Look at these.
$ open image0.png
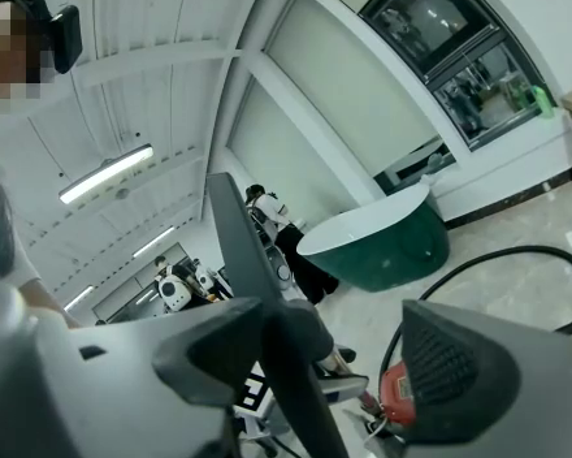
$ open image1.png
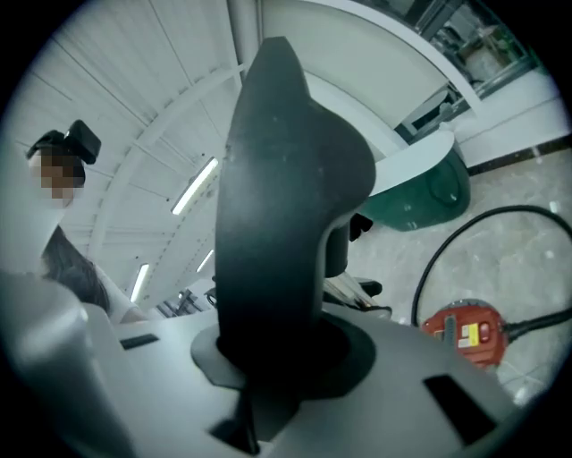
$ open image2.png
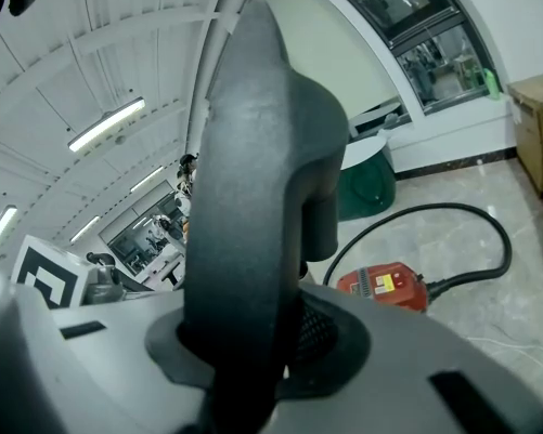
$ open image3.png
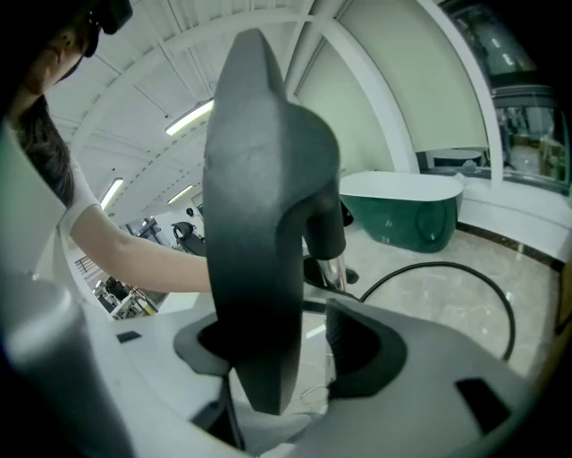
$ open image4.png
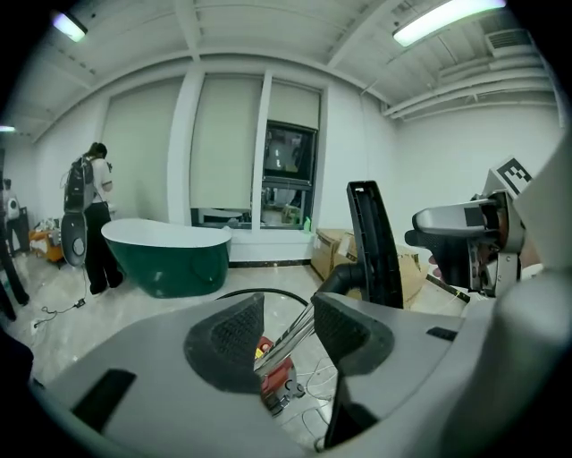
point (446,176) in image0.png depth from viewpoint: 1.1 meters.
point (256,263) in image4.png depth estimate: 1.6 meters.
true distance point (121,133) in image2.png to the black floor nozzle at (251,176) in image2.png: 3.4 meters.
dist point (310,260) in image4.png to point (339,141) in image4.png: 1.6 meters.
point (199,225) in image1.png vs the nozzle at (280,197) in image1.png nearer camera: The nozzle at (280,197) in image1.png.
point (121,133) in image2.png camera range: 1.9 meters.
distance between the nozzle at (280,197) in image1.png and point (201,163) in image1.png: 2.8 meters.
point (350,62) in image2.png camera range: 1.0 meters.
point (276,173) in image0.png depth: 2.6 meters.
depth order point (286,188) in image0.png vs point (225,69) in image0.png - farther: Point (286,188) in image0.png.
